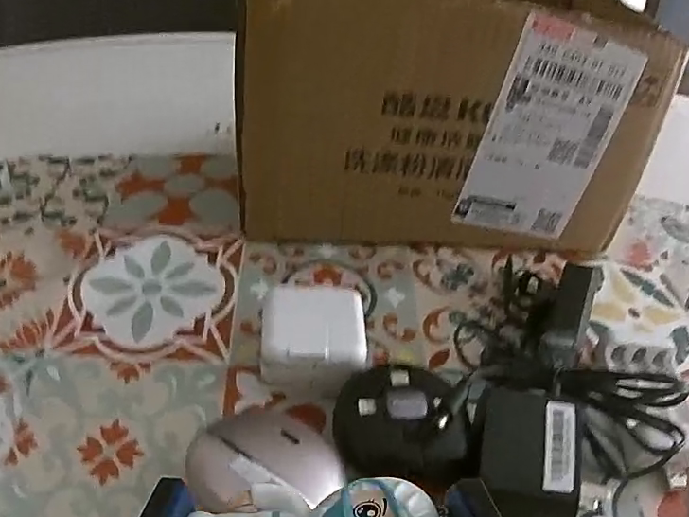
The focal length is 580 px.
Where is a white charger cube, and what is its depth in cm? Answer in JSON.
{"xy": [312, 328], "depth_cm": 24.9}
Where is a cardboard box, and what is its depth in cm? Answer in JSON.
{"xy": [375, 49], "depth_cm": 24.0}
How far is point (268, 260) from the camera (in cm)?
32.1
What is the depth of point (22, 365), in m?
0.260
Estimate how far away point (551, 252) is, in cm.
34.5
